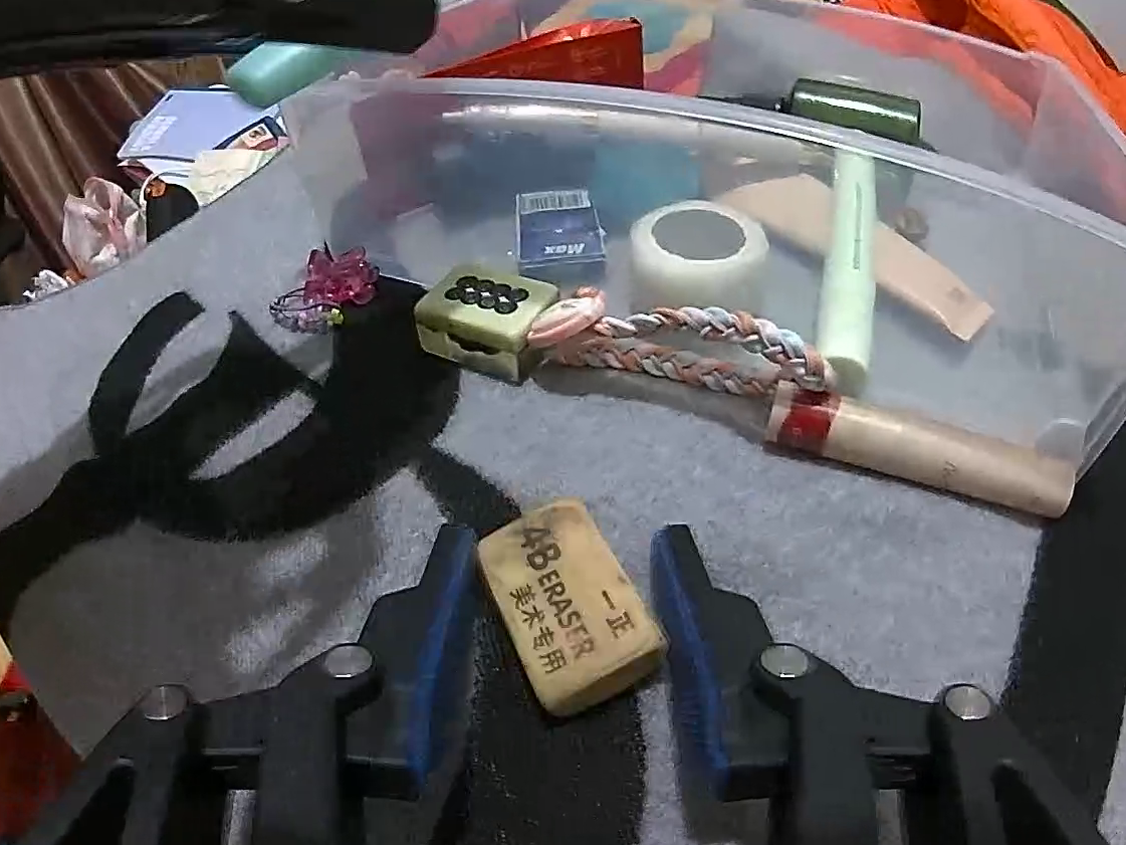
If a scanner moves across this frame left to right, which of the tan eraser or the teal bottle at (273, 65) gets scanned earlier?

the teal bottle

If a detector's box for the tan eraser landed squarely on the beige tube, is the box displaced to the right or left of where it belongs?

right

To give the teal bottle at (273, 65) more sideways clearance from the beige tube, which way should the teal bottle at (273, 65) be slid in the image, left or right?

left

